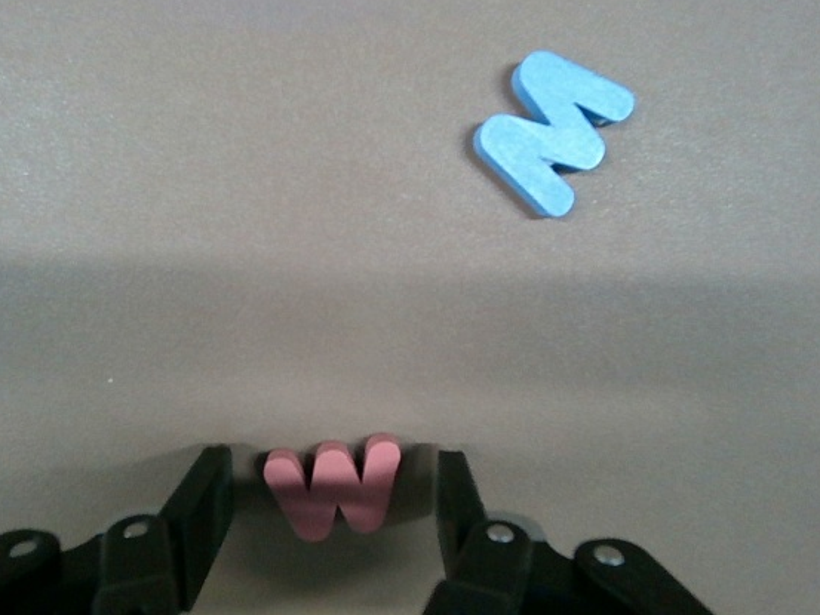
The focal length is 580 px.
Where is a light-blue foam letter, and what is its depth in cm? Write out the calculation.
Location: (570, 100)
Endpoints: (512, 188), (586, 69)
Span in the image = √((586 - 512)² + (188 - 69)²) = 140 px
Real span ≈ 3.6 cm
Depth = focal length · real span / span in the image = 580 · 3.6 / 140 = 14.9 cm
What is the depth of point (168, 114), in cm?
14.7
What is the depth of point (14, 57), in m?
0.143
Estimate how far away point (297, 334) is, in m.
0.154
